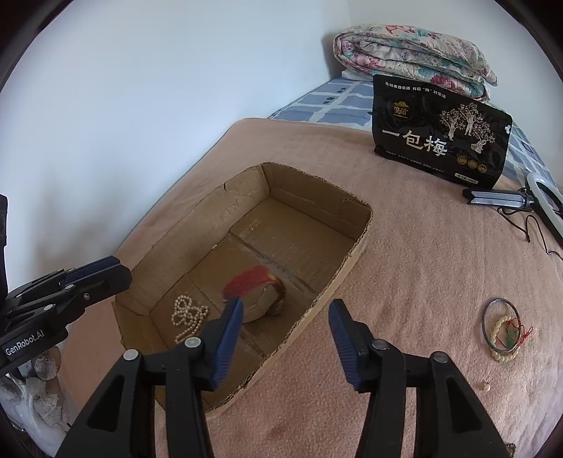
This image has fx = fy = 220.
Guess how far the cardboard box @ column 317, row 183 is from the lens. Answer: about 23.1 cm
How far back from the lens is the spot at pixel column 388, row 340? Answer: about 17.6 cm
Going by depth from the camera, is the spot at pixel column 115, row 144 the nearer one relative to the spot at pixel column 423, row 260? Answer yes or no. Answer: no
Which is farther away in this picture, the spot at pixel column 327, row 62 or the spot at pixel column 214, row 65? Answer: the spot at pixel column 327, row 62
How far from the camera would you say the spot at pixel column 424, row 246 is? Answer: about 22.5 cm
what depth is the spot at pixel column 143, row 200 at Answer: about 36.6 cm
